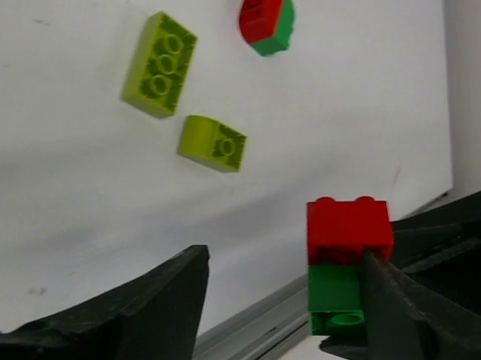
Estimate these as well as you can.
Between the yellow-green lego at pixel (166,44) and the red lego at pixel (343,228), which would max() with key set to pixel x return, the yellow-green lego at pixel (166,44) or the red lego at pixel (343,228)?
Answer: The red lego
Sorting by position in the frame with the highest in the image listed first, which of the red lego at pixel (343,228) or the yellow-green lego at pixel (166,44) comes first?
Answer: The yellow-green lego
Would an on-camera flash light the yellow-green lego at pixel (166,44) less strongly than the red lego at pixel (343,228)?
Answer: Yes
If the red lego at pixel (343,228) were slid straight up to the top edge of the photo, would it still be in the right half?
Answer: Yes
